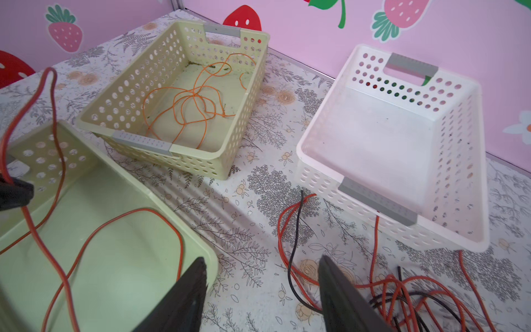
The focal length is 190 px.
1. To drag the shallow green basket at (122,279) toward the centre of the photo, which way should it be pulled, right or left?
right
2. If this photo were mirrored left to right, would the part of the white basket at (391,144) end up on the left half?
yes
